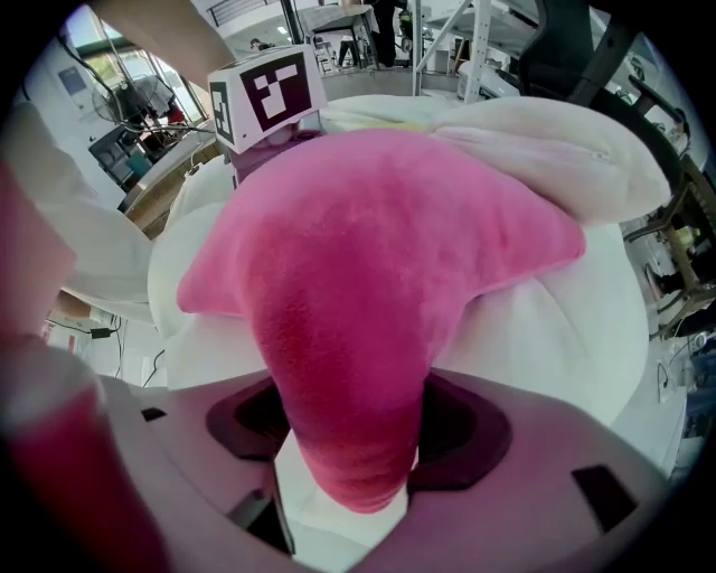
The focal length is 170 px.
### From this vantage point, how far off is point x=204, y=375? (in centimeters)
Approximately 12.6 centimeters.

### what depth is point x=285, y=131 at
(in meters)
The camera is 0.119 meters from point x=285, y=131.

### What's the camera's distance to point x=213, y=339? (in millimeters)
The depth is 138 millimeters.

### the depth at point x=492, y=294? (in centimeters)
It's about 10.5 centimeters away.

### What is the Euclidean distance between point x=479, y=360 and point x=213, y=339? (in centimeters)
Straight line: 22.5 centimeters.

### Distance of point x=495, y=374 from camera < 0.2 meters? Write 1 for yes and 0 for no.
1

